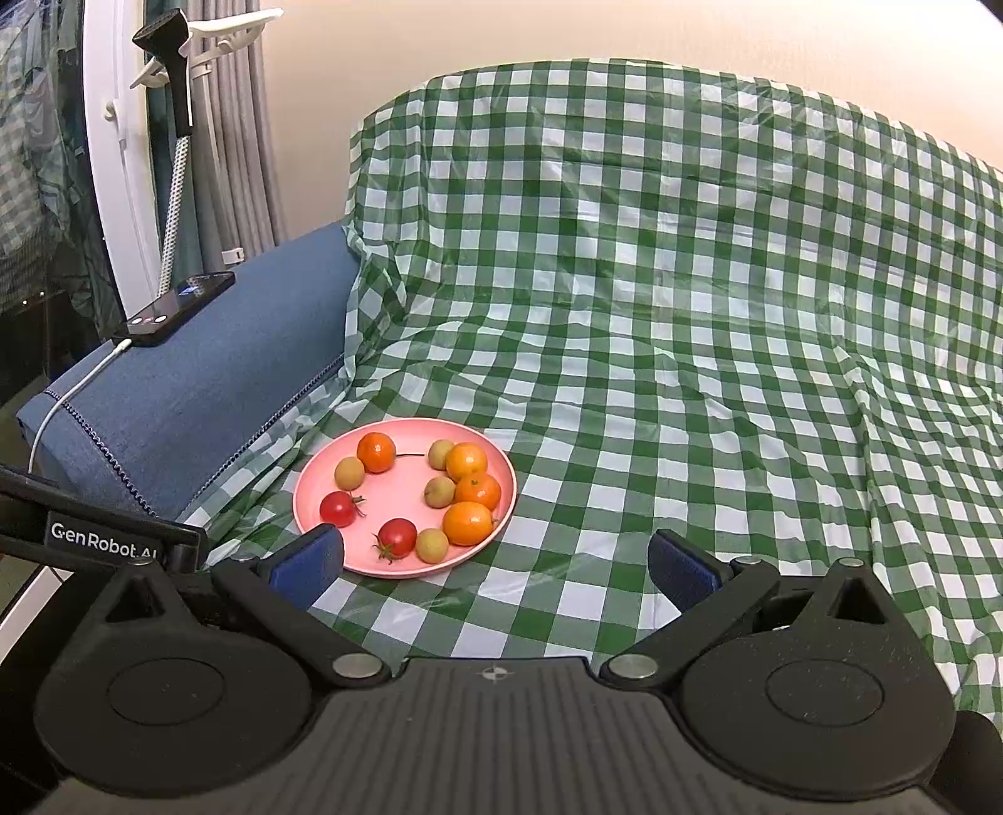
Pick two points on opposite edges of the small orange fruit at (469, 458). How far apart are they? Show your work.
Real span ≈ 3.7 cm
Edge pixels: (445, 467), (484, 453)
Apparent span = √((484 - 445)² + (467 - 453)²) = 41 px
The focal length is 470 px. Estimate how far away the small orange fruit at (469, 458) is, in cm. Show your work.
Depth = focal length × real span / apparent span = 470 × 3.7 / 41 = 42.4 cm
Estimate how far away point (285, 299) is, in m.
0.49
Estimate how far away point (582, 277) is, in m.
0.68
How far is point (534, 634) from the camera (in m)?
0.31
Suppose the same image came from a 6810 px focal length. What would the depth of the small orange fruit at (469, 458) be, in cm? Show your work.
Depth = focal length × real span / apparent span = 6810 × 3.7 / 41 = 614.6 cm
